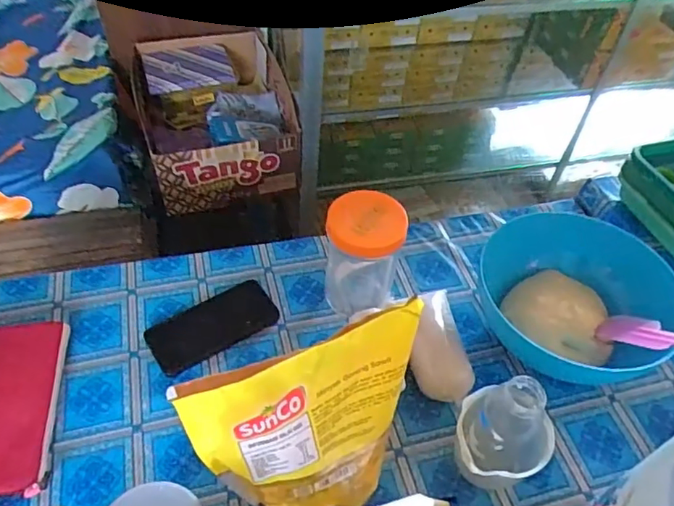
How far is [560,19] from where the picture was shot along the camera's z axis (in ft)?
4.160

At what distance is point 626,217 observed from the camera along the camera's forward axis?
849mm

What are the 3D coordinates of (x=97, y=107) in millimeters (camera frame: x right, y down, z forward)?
(-523, -317, 1188)

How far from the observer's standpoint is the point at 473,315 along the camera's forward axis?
0.750 meters

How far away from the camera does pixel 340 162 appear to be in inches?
59.24

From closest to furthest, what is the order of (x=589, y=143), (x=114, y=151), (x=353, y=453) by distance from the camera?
(x=353, y=453), (x=114, y=151), (x=589, y=143)

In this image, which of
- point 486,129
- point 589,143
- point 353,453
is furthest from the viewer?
point 589,143

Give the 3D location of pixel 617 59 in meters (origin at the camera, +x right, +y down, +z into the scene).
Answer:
(0.643, -0.445, 1.249)

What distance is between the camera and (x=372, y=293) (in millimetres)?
740

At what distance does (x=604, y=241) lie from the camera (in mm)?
689

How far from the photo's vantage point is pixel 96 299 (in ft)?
2.363

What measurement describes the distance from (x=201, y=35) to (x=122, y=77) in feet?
0.741

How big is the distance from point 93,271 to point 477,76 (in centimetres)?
111.2

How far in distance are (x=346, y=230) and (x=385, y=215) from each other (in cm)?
5.3

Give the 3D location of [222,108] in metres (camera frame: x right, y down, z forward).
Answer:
(-0.270, -0.340, 1.279)

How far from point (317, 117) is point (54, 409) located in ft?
2.397

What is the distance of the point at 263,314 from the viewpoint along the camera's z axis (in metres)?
0.729

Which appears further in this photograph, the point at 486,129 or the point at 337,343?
the point at 486,129

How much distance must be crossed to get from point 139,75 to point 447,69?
772mm

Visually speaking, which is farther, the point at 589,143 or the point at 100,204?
the point at 589,143

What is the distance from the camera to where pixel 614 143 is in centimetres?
177.8

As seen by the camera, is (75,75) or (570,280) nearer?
(570,280)

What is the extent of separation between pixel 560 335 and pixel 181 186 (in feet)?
2.508
